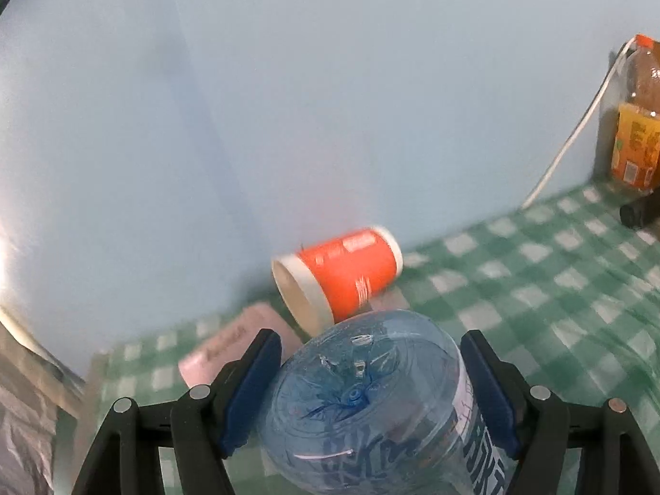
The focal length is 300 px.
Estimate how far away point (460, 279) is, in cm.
30.7
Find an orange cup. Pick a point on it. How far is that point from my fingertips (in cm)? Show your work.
Where the fingertips would meet: at (367, 330), depth ≈ 13.1 cm
Orange cup: at (323, 282), depth ≈ 24.2 cm
Forward = object depth - fingertip depth = 24.2 - 13.1 = 11.1 cm
Right of the fingertips ≈ -3.7 cm
Down from the fingertips ≈ -1.1 cm
Total distance = √(forward² + right² + down²) = √(11.1² + (-3.7)² + (-1.1)²) = 11.8 cm
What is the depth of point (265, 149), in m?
0.247
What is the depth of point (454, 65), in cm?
24.4
